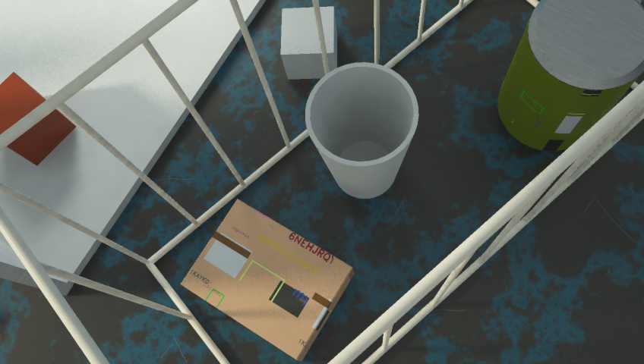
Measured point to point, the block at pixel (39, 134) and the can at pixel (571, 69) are 14.7 inches apart.
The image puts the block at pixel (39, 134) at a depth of 18.2 inches.
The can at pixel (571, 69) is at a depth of 14.3 inches.
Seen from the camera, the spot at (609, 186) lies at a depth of 17.7 inches.
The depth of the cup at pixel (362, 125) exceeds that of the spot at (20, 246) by 8.3 inches.
